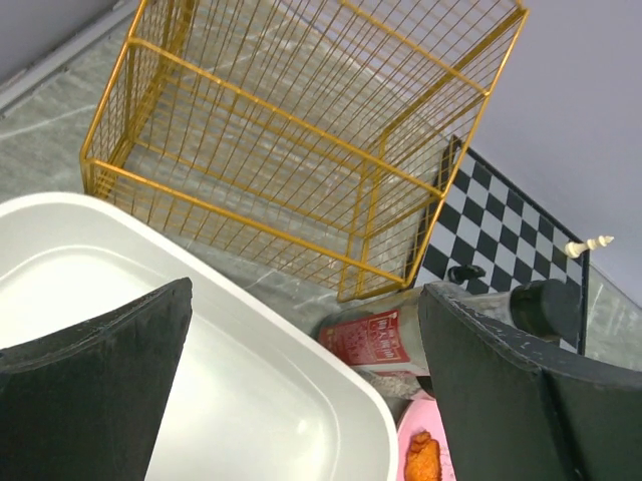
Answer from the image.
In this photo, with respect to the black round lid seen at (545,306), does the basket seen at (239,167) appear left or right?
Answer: left
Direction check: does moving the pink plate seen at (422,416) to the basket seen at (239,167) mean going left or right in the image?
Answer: left
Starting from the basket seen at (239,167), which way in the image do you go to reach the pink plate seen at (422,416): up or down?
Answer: down
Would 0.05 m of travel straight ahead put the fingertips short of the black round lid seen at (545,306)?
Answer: no
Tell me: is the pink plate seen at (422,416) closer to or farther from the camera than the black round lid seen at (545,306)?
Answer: farther
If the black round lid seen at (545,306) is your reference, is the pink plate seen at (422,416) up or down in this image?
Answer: down
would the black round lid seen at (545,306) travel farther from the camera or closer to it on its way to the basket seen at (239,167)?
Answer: farther
